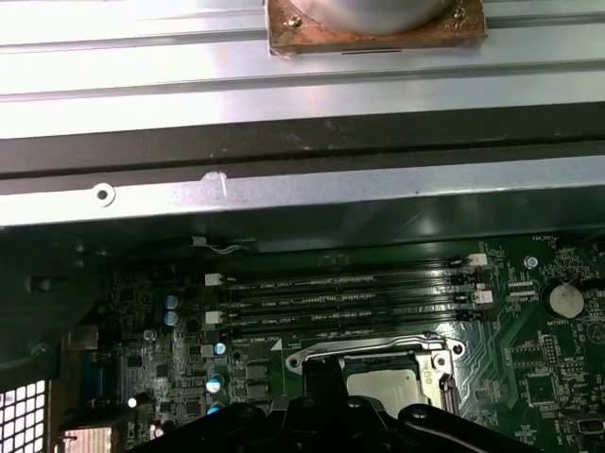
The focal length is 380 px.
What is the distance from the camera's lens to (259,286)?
0.719 ft

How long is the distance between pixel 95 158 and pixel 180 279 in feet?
0.50

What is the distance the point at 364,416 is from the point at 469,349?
5.29 inches

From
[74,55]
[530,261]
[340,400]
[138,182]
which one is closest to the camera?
[138,182]

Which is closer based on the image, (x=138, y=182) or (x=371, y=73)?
(x=138, y=182)

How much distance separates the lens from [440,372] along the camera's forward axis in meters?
0.21

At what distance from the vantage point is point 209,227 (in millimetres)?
160

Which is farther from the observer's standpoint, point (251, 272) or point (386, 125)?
point (251, 272)

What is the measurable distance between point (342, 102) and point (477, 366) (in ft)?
0.63

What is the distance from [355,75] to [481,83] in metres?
0.09

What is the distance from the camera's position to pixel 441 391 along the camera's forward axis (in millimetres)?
206

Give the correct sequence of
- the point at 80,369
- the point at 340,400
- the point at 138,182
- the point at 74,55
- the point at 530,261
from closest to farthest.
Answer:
the point at 138,182 → the point at 340,400 → the point at 80,369 → the point at 530,261 → the point at 74,55

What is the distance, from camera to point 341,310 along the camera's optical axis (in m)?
0.22

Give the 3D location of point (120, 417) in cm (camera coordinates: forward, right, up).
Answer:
(19.2, -9.3, -9.7)

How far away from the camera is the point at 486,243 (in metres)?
0.23

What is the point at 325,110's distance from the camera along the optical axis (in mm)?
265

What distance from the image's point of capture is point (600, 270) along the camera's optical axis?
0.22 metres

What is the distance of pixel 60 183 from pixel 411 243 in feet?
0.60

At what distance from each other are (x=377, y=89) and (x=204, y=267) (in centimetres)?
17.4

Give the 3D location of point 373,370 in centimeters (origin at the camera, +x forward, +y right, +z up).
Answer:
(20.7, 4.0, -7.7)

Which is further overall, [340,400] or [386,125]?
[340,400]

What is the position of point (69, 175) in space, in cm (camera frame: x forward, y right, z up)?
(7.8, -4.8, 1.2)

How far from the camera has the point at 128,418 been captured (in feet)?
0.66
